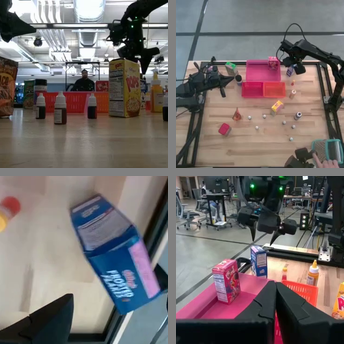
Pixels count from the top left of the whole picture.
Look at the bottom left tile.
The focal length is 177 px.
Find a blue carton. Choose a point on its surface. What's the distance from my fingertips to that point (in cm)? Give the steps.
Where the fingertips would meet: at (125, 303), depth ≈ 10.9 cm
Blue carton: at (117, 268), depth ≈ 12.0 cm
Forward = object depth - fingertip depth = 12.0 - 10.9 = 1.1 cm
Right of the fingertips ≈ -0.5 cm
Down from the fingertips ≈ -2.1 cm
Distance = sqrt(forward^2 + right^2 + down^2) = sqrt(1.1^2 + (-0.5)^2 + (-2.1)^2) = 2.4 cm
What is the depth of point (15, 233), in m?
0.213
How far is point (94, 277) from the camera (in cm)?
27.5
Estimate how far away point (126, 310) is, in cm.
14.6
